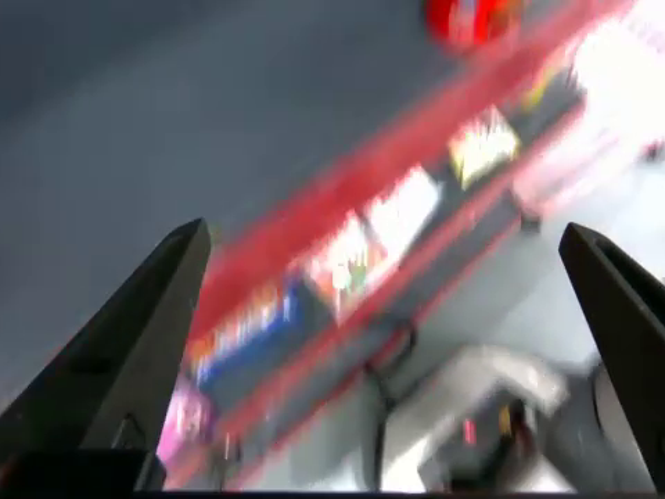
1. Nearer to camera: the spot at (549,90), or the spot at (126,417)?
The spot at (126,417).
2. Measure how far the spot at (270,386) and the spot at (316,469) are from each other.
Around 50.8 cm.
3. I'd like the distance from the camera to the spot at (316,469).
Around 102.5 cm.
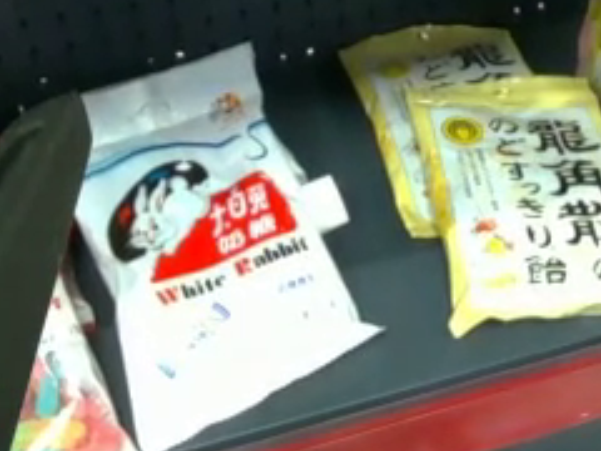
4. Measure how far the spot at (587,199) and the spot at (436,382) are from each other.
Around 15.2 cm.
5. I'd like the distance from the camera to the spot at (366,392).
Around 45.4 cm.
